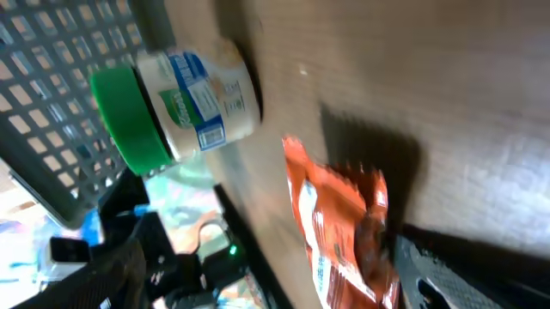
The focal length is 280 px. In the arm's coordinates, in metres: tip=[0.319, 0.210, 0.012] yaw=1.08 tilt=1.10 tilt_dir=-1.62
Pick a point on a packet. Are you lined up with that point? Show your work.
Packet: at (339, 197)
Spot straight below the gripper: (317, 231)
Gap right in the image ≈ 0.001 m
Gap up in the image ≈ 0.019 m
Image right, in the arm's axes = (cos(yaw), sin(yaw)) = (cos(1.08), sin(1.08)) = (0.471, 0.882)
Image up, in the arm's axes = (-sin(yaw), cos(yaw)) = (-0.882, 0.471)
Move = gap right · image right + gap up · image up = 0.001 · (0.471, 0.882) + 0.019 · (-0.882, 0.471) = (-0.016, 0.010) m
New position = tip + move = (0.319, 0.210) + (-0.016, 0.010) = (0.303, 0.220) m
Length of the move = √((-0.016)² + 0.010²) = 0.019 m
Lined up (within 0.02 m)? 0.019 < 0.02, so yes
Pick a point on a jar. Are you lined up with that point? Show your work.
Jar: at (176, 101)
Spot straight below the gripper: (317, 231)
Gap right in the image ≈ -0.098 m
Gap up in the image ≈ 0.002 m
Image right, in the arm's axes = (cos(yaw), sin(yaw)) = (cos(1.08), sin(1.08)) = (0.471, 0.882)
Image up, in the arm's axes = (-sin(yaw), cos(yaw)) = (-0.882, 0.471)
Move = gap right · image right + gap up · image up = -0.098 · (0.471, 0.882) + 0.002 · (-0.882, 0.471) = (-0.048, -0.085) m
New position = tip + move = (0.319, 0.210) + (-0.048, -0.085) = (0.271, 0.125) m
Length of the move = √((-0.048)² + (-0.085)²) = 0.098 m
Lined up (within 0.02 m)? 0.098 ≥ 0.02, so no
